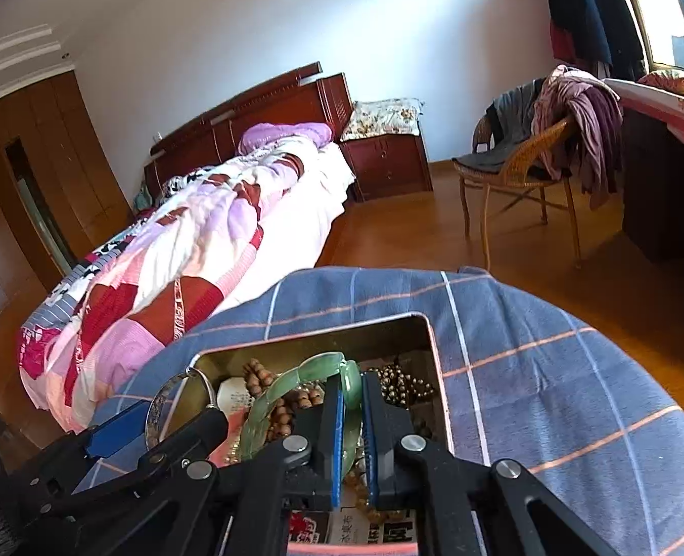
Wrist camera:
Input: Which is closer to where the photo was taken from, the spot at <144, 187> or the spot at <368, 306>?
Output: spot at <368, 306>
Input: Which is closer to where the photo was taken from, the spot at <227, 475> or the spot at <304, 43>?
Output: spot at <227, 475>
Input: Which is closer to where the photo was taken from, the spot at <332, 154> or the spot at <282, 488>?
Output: spot at <282, 488>
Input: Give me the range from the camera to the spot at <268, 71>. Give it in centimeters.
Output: 193
